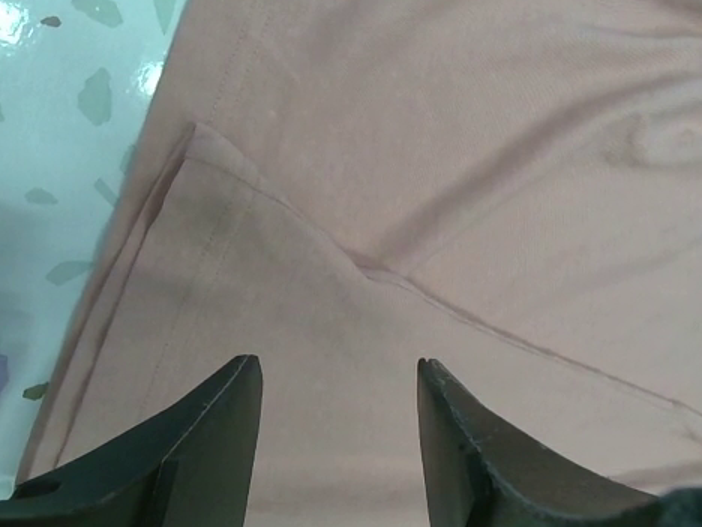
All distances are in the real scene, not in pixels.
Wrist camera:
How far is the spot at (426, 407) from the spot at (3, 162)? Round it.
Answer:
They're about 6in apart.
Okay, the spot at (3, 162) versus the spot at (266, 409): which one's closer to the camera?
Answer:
The spot at (3, 162).
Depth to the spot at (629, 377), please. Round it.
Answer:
That's 13in.
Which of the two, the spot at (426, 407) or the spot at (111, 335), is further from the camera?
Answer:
It would be the spot at (111, 335).
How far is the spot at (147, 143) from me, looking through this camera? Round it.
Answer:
The camera is 8in from the spot at (147, 143).
